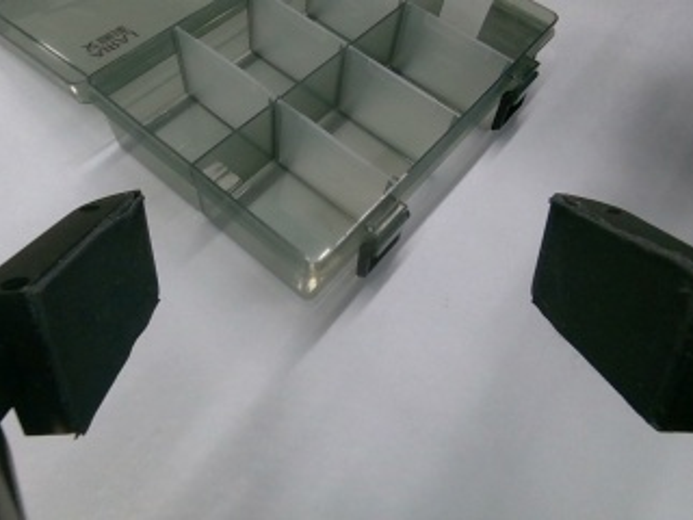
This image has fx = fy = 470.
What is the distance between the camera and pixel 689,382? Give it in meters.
0.073

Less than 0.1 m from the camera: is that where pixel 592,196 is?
No

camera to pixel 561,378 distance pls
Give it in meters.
0.205

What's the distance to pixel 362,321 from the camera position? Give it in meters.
0.203

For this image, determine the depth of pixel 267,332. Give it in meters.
0.195

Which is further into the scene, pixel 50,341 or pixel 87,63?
pixel 87,63

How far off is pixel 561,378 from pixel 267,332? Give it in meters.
0.126

